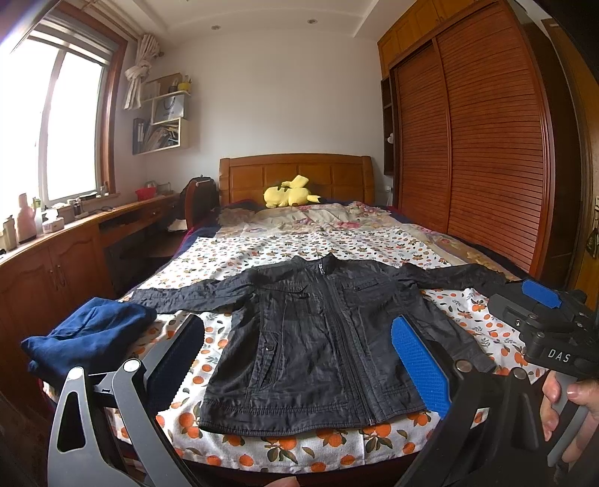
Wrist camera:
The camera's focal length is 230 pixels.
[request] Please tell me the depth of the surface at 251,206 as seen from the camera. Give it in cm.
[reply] 196 cm
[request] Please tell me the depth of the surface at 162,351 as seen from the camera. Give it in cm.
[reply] 8 cm
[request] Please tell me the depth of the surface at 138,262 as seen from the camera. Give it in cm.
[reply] 126 cm
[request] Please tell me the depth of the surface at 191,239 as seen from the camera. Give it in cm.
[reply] 131 cm
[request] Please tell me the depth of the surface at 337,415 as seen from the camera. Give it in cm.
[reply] 28 cm
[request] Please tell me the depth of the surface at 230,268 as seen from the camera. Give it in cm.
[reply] 88 cm
